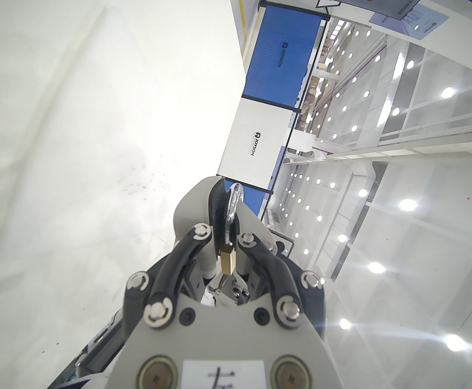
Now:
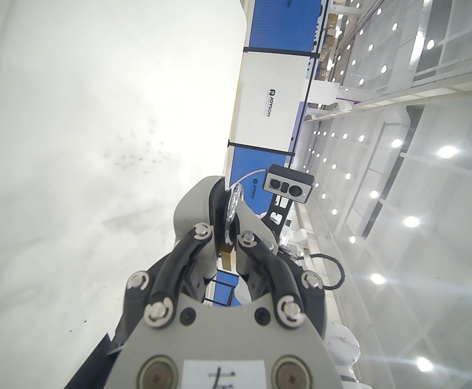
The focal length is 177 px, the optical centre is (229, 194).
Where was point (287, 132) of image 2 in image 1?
[267, 171]
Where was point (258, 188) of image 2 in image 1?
hidden
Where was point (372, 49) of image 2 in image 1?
[346, 110]
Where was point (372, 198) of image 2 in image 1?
[340, 241]
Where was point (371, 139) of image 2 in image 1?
[341, 187]
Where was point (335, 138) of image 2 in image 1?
[309, 182]
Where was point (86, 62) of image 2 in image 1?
[124, 107]
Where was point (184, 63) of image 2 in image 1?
[194, 111]
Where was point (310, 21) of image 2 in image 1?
[296, 80]
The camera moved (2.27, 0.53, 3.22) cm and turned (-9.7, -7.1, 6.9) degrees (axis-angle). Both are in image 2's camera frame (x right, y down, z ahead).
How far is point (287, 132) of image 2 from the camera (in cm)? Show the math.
Same point in image 1: (267, 171)
Lens distortion: small
Without the rotation = (267, 171) rotated by (9.7, 7.1, -6.9) degrees = (288, 132)
Parallax in x = 288 - 287 = 1 px, too small to triangulate
Depth ≈ 261.2 cm
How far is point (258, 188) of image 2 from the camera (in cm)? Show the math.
Same point in image 1: hidden, so can't triangulate
Depth ≈ 299.2 cm
